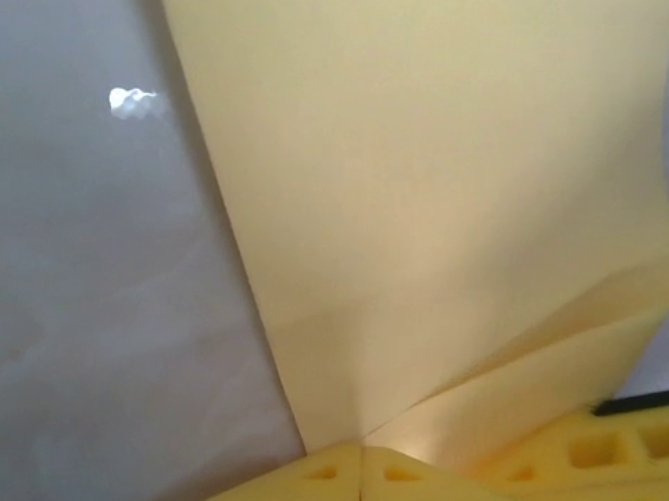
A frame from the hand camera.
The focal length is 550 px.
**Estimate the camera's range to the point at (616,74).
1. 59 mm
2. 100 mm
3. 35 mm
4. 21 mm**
2

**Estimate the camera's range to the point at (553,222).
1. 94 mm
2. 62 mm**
1

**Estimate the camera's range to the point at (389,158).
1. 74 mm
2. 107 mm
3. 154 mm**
1

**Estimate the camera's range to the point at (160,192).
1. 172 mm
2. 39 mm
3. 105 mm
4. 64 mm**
4

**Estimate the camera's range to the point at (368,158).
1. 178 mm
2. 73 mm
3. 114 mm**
2

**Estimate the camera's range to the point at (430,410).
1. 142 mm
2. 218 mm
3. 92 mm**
3

